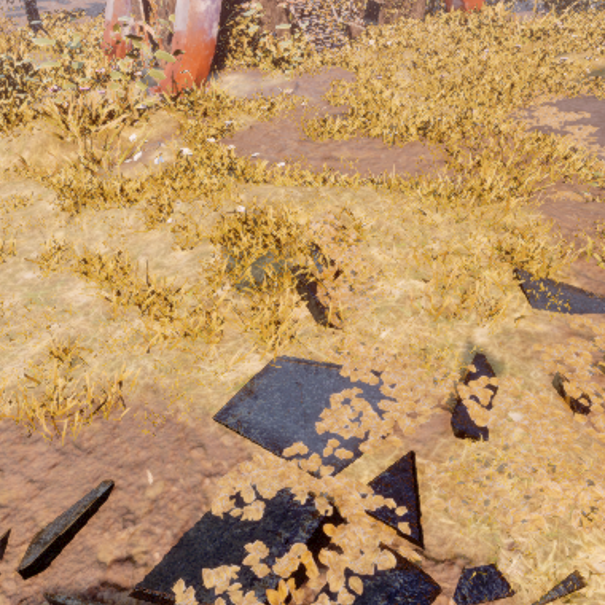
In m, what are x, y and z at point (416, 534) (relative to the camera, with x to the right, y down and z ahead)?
(0.99, 2.11, 4.88)

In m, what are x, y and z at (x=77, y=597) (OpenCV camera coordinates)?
(-2.04, 2.65, 4.31)

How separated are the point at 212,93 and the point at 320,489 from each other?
13722mm

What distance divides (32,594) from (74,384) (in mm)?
2758

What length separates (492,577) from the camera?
4613 mm

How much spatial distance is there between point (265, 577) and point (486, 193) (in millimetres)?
7465

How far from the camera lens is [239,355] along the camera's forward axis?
6.98m

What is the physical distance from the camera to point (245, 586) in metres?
4.33

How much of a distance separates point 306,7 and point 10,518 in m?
22.7

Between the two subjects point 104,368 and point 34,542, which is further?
point 104,368

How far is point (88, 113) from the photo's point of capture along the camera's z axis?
44.0 feet

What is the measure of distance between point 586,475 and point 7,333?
759 cm

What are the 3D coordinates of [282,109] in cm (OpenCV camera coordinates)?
(-70, -570, 1509)

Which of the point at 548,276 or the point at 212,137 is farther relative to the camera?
the point at 212,137

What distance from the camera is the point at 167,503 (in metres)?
5.10

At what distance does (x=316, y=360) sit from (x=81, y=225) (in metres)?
6.21

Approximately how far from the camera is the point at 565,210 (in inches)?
381

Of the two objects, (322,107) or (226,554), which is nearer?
(226,554)

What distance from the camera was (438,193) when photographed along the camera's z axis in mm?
9255

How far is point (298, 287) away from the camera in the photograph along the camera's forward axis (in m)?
7.77

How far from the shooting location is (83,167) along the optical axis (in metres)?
12.0

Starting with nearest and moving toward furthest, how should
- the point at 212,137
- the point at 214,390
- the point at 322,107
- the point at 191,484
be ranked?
the point at 191,484, the point at 214,390, the point at 212,137, the point at 322,107

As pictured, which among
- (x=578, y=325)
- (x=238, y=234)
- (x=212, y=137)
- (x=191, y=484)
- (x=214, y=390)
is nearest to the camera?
(x=191, y=484)
